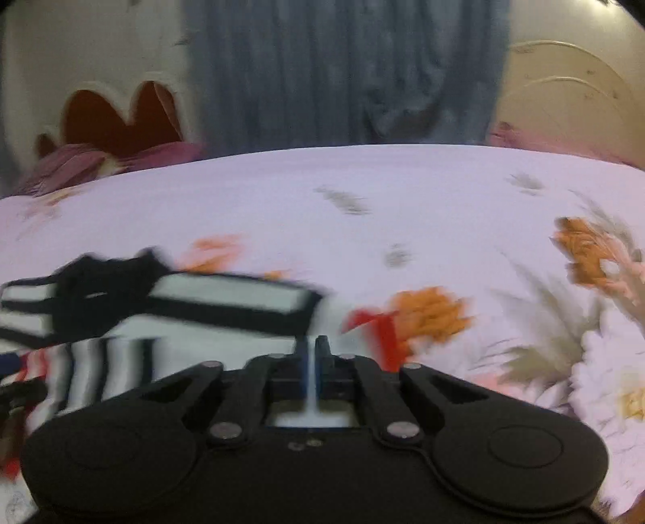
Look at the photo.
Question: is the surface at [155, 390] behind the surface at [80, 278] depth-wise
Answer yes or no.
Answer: no

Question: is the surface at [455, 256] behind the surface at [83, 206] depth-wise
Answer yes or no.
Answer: no

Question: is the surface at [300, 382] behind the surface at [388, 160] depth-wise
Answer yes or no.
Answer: no

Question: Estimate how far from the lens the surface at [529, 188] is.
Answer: 0.277 metres

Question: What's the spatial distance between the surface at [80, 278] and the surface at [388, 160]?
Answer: 0.364 metres

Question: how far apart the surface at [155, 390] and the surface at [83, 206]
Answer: 0.462 metres

